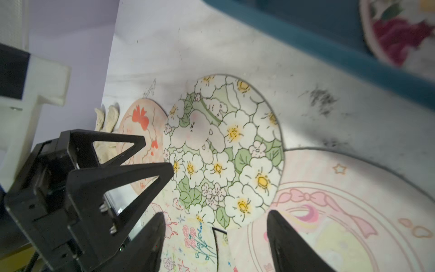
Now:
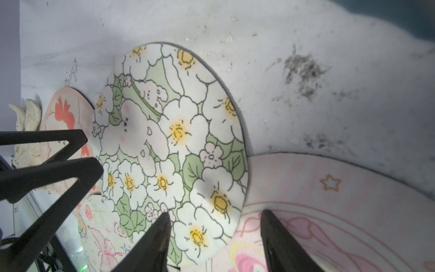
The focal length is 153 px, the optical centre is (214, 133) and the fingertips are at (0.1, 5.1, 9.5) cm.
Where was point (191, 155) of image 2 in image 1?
[242, 149]
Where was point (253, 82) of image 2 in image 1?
[289, 104]
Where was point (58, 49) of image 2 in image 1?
[141, 72]
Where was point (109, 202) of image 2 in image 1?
[172, 182]
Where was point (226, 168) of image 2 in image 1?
[268, 157]
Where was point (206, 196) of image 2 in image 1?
[252, 177]
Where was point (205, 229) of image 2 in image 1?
[249, 200]
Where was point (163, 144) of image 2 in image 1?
[221, 141]
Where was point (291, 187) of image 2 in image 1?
[313, 172]
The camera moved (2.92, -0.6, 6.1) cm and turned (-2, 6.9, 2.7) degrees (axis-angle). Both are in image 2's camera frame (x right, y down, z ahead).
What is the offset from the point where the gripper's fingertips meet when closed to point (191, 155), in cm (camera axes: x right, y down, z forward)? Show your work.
Same point in image 1: (242, 149)
Lens distortion: small
Corrected for the turn = (242, 149) rotated by (2, -6.9, -2.7) degrees = (224, 143)
Parallax in x = 224 - 191 = 33 px
Pixels from centre = 224 - 214 = 10 px
Depth = (focal length * move right - pixels from centre * move ahead) / parallax = (153 * 2.92 - 10 * 6.1) / 33 = (446.76 - 61) / 33 = 385.76 / 33 = 11.7 cm
Right of the camera: about -1.8 cm
Down from the camera: about 1.5 cm
Offset = (right, down, depth) - fingertips = (-1.8, 1.5, 11.7) - (0.1, 5.1, 9.5) = (-1.9, -3.6, 2.2) cm
Is that point where the fingertips would close? no
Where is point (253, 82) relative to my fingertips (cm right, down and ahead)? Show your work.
Same point in image 1: (289, 104)
Lens distortion: small
Corrected for the turn = (289, 104) rotated by (2, -6.9, -2.7) degrees = (266, 97)
Parallax in y = 97 - 82 = 15 px
Pixels from centre = 97 - 133 = -36 px
Depth = (focal length * move down - pixels from centre * move ahead) / parallax = (153 * (-0.6) - (-36) * 6.1) / 15 = (-91.8 - (-219.6)) / 15 = 127.8 / 15 = 8.5 cm
Right of the camera = (x - centre x) * depth / focal length = (253 - 214) * 8.5 / 153 = 2.2 cm
Down from the camera = (y - centre y) * depth / focal length = (82 - 133) * 8.5 / 153 = -2.8 cm
Offset = (right, down, depth) - fingertips = (2.2, -2.8, 8.5) - (0.1, 5.1, 9.5) = (2.1, -7.9, -1.0) cm
Is that point where the fingertips would close? no
